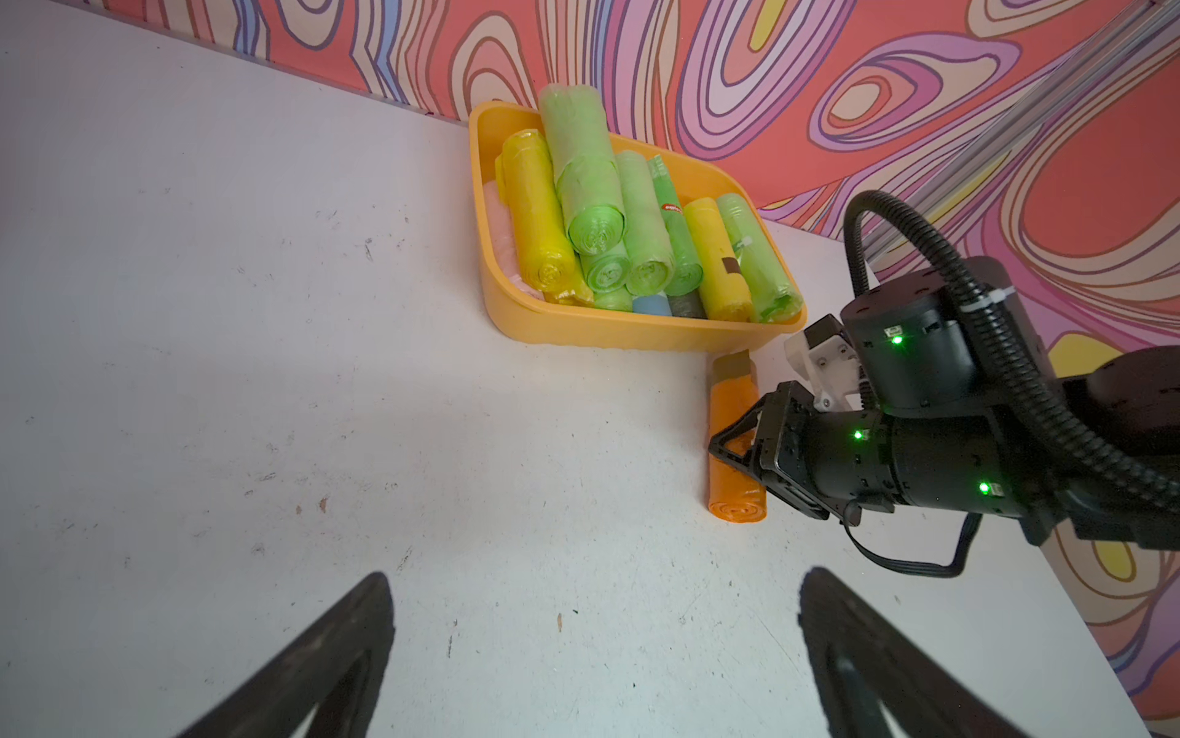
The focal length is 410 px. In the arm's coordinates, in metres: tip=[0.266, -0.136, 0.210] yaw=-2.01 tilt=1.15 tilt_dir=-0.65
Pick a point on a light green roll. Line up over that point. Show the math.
Light green roll: pixel (772, 290)
Where the gripper would land: (451, 650)
Gap right in the image ≈ 0.236 m
Gap up in the image ≈ 0.277 m
Image right, in the arm's axes = (cos(yaw), sin(yaw)) = (cos(-2.01), sin(-2.01)) = (-0.425, -0.905)
Image up, in the arm's axes = (-sin(yaw), cos(yaw)) = (0.905, -0.425)
Move = gap right × image right + gap up × image up = 0.236 × (-0.425, -0.905) + 0.277 × (0.905, -0.425) = (0.150, -0.331) m
Target = tip + move = (0.266, -0.136) + (0.150, -0.331) = (0.416, -0.467) m
Distance to move = √(0.150² + (-0.331)²) = 0.363 m
Already lined up (within 0.02 m)? 0.363 ≥ 0.02, so no
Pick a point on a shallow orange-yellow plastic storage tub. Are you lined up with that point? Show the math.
Shallow orange-yellow plastic storage tub: pixel (534, 321)
Where the gripper would land: (451, 650)
Gap right in the image ≈ 0.015 m
Gap up in the image ≈ 0.192 m
Image right, in the arm's axes = (cos(yaw), sin(yaw)) = (cos(-2.01), sin(-2.01)) = (-0.425, -0.905)
Image up, in the arm's axes = (-sin(yaw), cos(yaw)) = (0.905, -0.425)
Move = gap right × image right + gap up × image up = 0.015 × (-0.425, -0.905) + 0.192 × (0.905, -0.425) = (0.167, -0.095) m
Target = tip + move = (0.266, -0.136) + (0.167, -0.095) = (0.433, -0.231) m
Distance to move = √(0.167² + (-0.095)²) = 0.192 m
Lined up (within 0.02 m)? 0.192 ≥ 0.02, so no
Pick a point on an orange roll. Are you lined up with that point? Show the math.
Orange roll: pixel (735, 493)
Where the gripper would land: (451, 650)
Gap right in the image ≈ 0.201 m
Gap up in the image ≈ 0.103 m
Image right, in the arm's axes = (cos(yaw), sin(yaw)) = (cos(-2.01), sin(-2.01)) = (-0.425, -0.905)
Image up, in the arm's axes = (-sin(yaw), cos(yaw)) = (0.905, -0.425)
Move = gap right × image right + gap up × image up = 0.201 × (-0.425, -0.905) + 0.103 × (0.905, -0.425) = (0.008, -0.226) m
Target = tip + move = (0.266, -0.136) + (0.008, -0.226) = (0.274, -0.362) m
Distance to move = √(0.008² + (-0.226)²) = 0.226 m
Lined up (within 0.02 m)? 0.226 ≥ 0.02, so no
